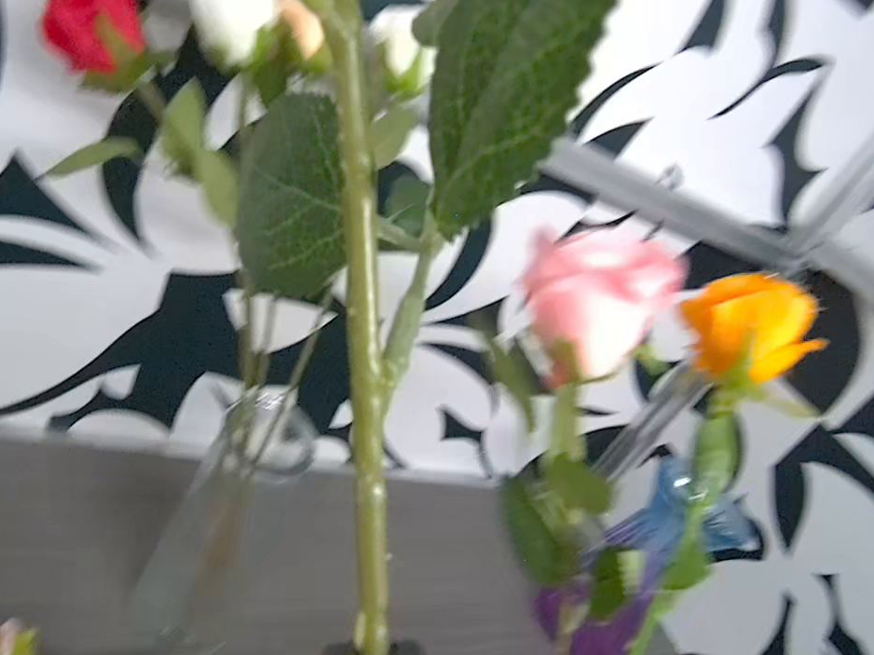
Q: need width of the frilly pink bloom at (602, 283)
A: 61mm
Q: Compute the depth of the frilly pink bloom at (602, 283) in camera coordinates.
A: 238mm
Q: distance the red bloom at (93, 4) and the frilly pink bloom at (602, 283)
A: 320mm
